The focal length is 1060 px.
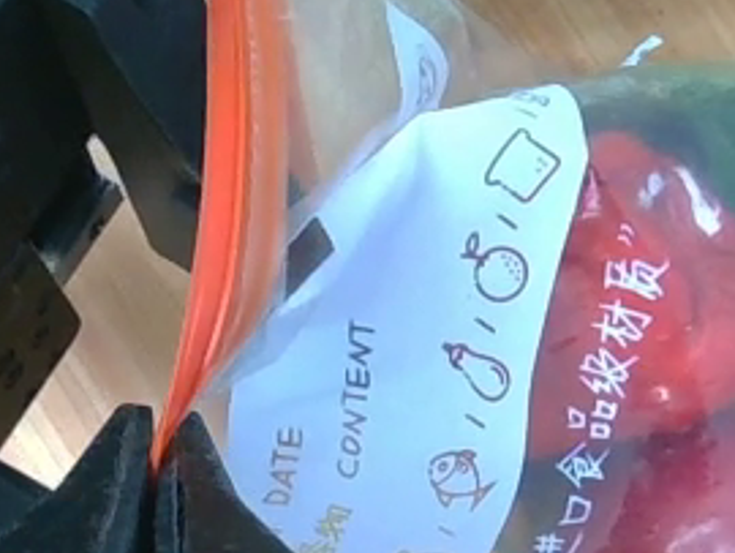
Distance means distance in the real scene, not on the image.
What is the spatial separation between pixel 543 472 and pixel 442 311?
1.20 inches

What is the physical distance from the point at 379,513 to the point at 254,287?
0.041 meters

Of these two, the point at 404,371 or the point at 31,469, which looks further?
the point at 31,469

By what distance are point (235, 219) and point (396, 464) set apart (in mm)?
46

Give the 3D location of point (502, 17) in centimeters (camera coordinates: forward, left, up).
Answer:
(30.7, -3.7, 7.2)

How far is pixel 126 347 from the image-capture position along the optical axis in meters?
0.307

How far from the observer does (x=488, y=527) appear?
0.537 feet

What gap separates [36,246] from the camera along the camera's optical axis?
0.205 meters

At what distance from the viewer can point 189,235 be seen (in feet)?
0.662

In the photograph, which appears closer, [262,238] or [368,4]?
[262,238]

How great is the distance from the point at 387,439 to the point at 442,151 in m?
0.044

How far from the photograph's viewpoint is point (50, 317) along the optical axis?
20.7 centimetres

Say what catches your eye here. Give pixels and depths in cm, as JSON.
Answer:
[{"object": "zip-top bag", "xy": [458, 382], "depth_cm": 16.2}]

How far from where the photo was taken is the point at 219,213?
0.451ft

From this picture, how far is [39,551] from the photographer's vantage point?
8.9 centimetres

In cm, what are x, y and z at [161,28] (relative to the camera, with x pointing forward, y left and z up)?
(15.8, 3.1, 3.7)

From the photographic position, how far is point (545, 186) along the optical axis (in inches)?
6.65
